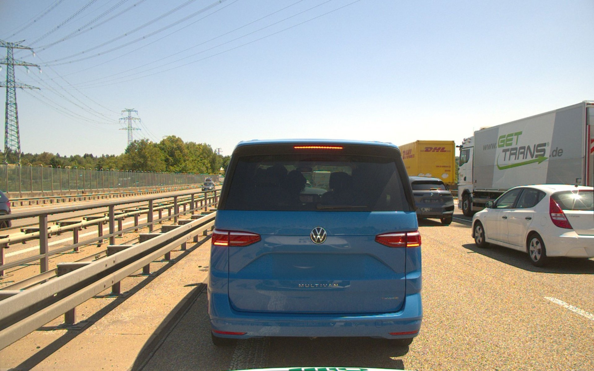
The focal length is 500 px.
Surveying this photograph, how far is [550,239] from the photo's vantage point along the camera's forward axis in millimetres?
9000

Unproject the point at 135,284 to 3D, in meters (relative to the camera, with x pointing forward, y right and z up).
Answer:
(6.92, -2.31, -1.35)

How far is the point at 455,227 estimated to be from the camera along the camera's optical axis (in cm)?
1676

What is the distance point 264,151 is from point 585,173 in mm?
12417

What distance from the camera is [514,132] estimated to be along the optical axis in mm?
18140

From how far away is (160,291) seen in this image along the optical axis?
6705 millimetres

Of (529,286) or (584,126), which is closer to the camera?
(529,286)

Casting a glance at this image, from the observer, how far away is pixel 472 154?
22291mm

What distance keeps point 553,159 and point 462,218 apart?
5.76 m

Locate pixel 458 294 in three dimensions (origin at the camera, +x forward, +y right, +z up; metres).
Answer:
(6.94, 2.18, -1.49)

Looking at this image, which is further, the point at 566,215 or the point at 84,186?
the point at 84,186

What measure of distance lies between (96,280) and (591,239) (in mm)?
8086

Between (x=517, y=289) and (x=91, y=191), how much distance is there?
59.7m

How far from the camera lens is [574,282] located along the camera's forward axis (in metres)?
7.78

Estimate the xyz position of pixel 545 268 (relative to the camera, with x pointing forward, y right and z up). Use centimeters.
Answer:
(911, 444, -149)

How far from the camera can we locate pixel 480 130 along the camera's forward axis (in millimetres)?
21348

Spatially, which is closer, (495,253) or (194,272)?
(194,272)

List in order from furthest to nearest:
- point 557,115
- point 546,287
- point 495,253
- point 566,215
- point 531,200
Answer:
point 557,115 > point 495,253 > point 531,200 > point 566,215 > point 546,287

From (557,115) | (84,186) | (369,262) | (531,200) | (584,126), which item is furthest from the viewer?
(84,186)

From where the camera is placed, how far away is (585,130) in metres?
13.9

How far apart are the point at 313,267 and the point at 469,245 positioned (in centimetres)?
908

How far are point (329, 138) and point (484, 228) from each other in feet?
27.9

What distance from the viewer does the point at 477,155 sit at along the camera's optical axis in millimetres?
21721
